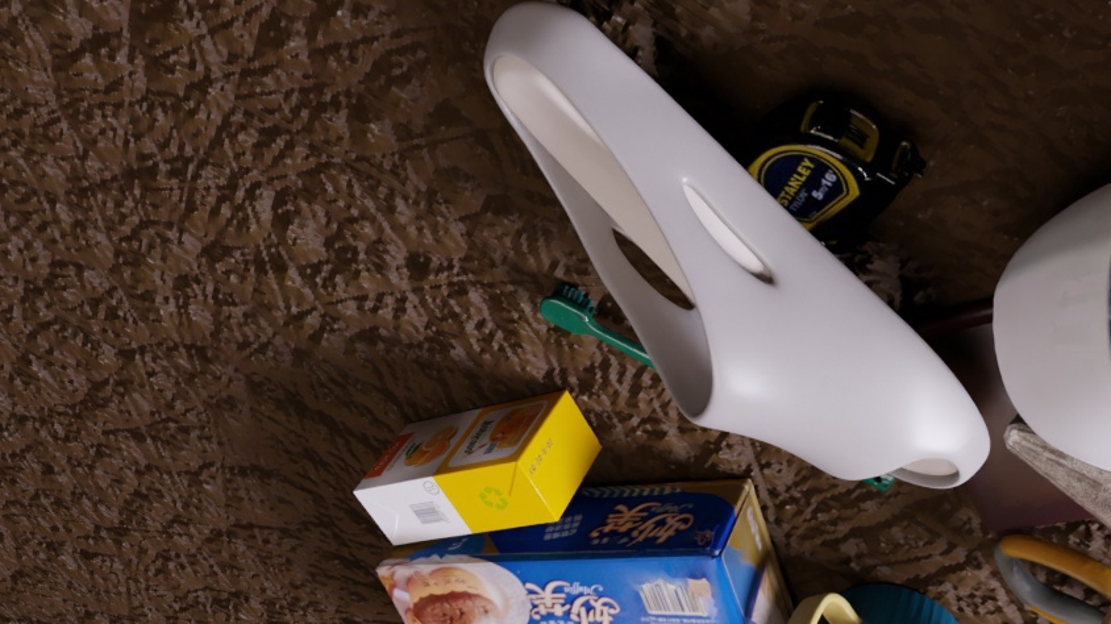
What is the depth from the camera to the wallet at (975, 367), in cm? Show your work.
Opposite edges: (939, 311), (1039, 527)
Real size across the view ≈ 10.5 cm
Size in the image = √((1039 - 939)² + (527 - 311)²) = 238 px
Focal length ≈ 1210 px
Distance = focal length × real size / size in the image = 1210 × 10.5 / 238 = 53.4 cm
